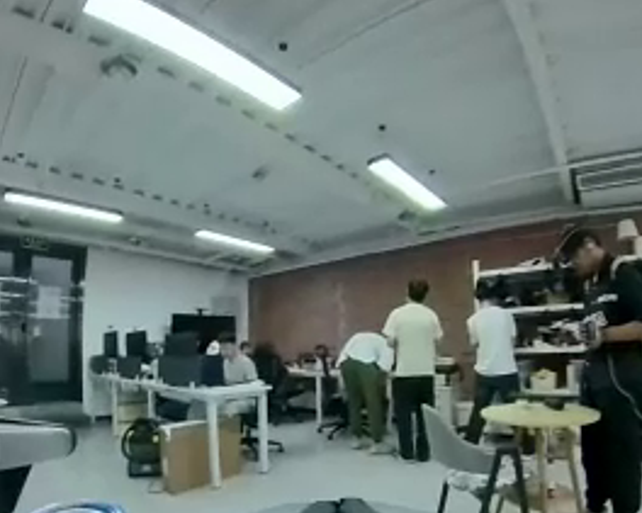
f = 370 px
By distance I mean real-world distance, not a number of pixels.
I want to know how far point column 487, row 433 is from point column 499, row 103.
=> The actual distance between point column 487, row 433 and point column 499, row 103 is close to 3.34 m.
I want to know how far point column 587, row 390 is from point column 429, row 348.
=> The actual distance between point column 587, row 390 and point column 429, row 348 is close to 1.64 m.
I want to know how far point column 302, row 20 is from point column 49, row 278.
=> The actual distance between point column 302, row 20 and point column 49, row 278 is close to 5.01 m.
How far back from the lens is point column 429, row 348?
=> Along the camera's viewing axis, point column 429, row 348 is 3.14 m out.
